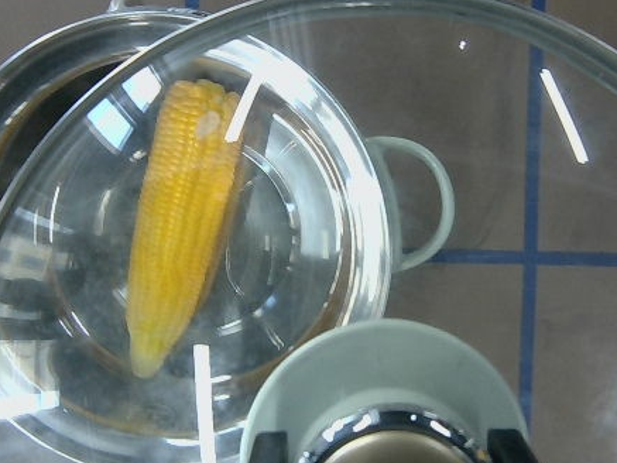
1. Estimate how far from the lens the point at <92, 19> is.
333 millimeters
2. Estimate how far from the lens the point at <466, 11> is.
183 millimeters
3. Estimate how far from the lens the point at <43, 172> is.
194 millimeters
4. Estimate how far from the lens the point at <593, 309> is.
460 millimeters
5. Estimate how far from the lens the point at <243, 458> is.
157 millimeters
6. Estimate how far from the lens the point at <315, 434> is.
144 millimeters
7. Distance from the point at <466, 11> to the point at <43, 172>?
131 millimeters
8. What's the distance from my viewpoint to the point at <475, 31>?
188 millimeters
